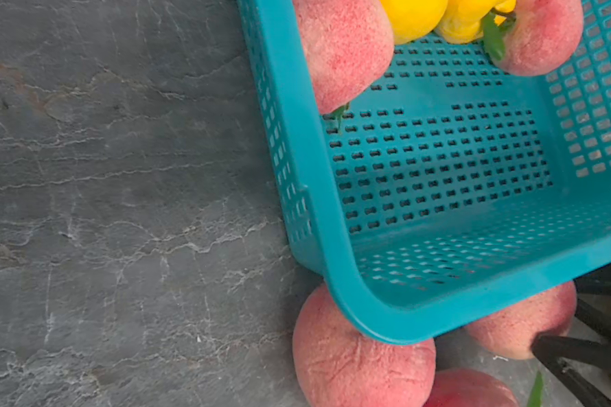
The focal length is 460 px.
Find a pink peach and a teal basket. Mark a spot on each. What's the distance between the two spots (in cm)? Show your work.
Pink peach: at (367, 380), depth ≈ 21.2 cm
Teal basket: at (482, 183), depth ≈ 36.6 cm
Difference in the image plane ≈ 13.5 cm
Depth difference = 36.6 - 21.2 = 15.4 cm
Total distance = sqrt(difference in the image plane^2 + depth difference^2) = sqrt(13.5^2 + 15.4^2) = 20.5 cm
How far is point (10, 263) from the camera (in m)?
0.209
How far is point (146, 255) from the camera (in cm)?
23.7
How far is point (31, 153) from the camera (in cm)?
22.3
